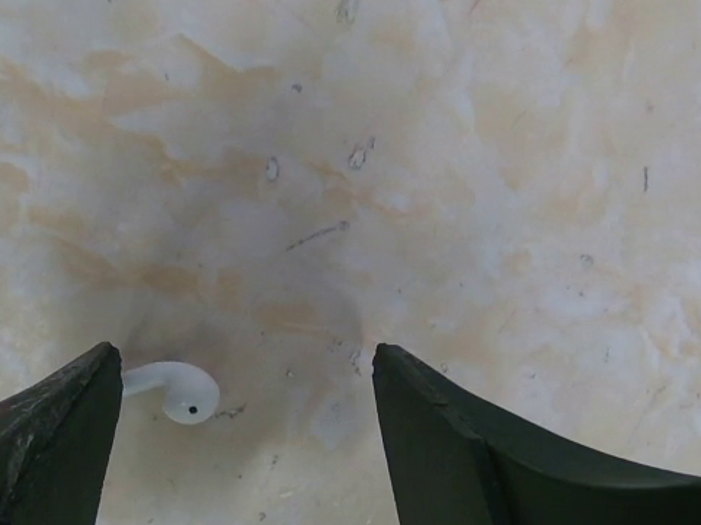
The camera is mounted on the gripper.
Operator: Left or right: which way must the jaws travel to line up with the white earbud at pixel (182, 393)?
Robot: Easy: left.
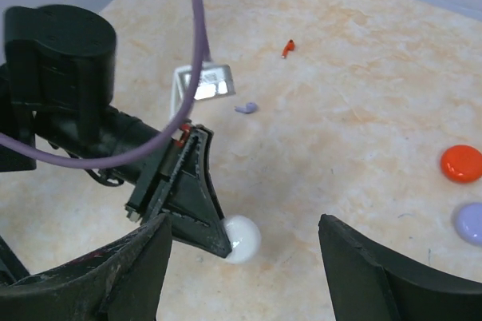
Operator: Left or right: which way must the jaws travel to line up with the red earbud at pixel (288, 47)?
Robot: Easy: right.
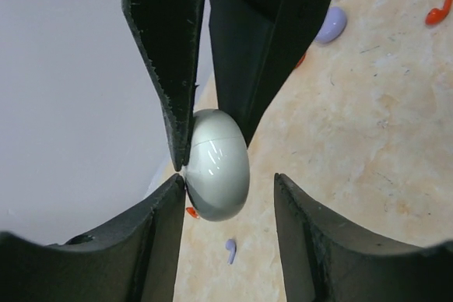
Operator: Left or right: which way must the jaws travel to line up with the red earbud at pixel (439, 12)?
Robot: Easy: right.
